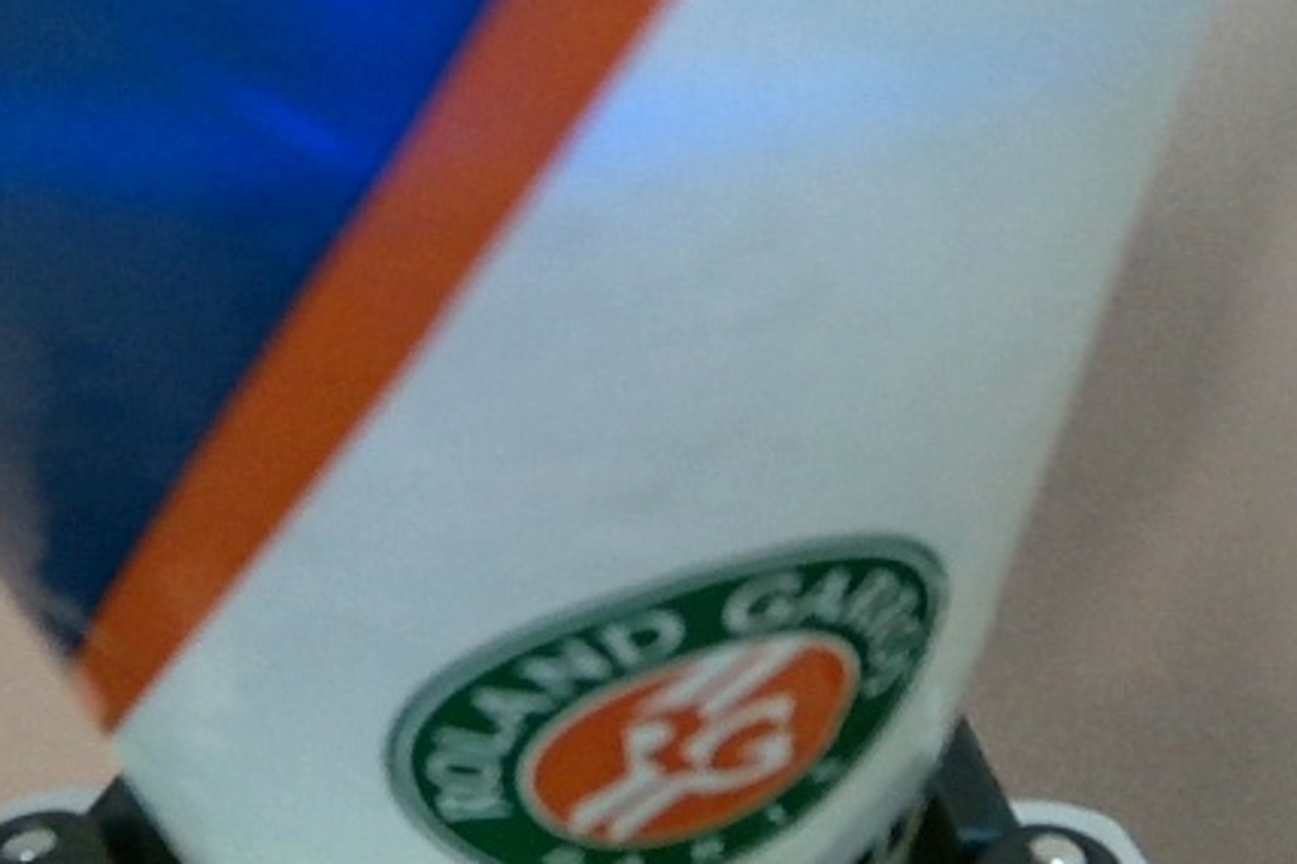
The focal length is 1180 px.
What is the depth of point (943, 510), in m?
0.183
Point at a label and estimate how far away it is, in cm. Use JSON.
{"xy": [634, 744], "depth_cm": 6.0}
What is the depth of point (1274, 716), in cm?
17.8
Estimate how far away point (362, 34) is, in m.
0.049
